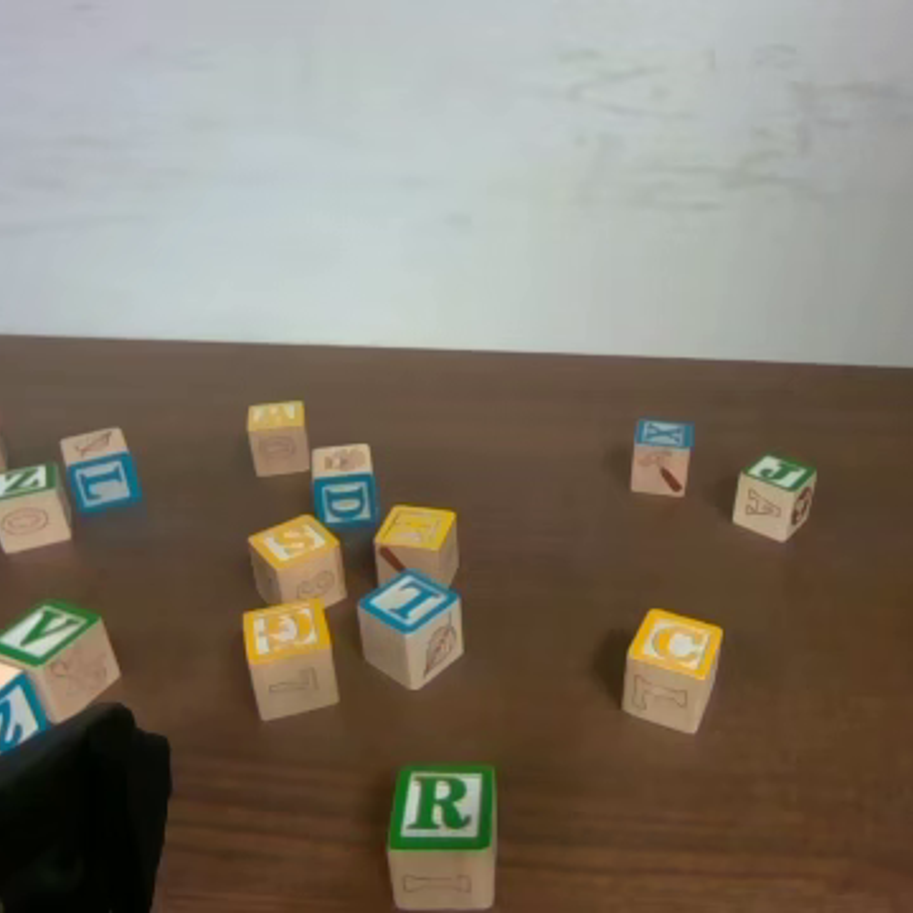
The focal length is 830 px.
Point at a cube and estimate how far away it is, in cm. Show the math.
Pixel: (673, 655)
Opposite edges: (656, 720), (686, 616)
Apparent size = sqrt((686 - 656)**2 + (720 - 616)**2) = 108 px
Actual size ~ 4.1 cm
Distance from the camera = focal length * actual size / apparent size = 830 * 4.1 / 108 = 31.5 cm
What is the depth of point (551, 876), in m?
0.260
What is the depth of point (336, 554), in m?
0.360
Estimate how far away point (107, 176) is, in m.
0.578
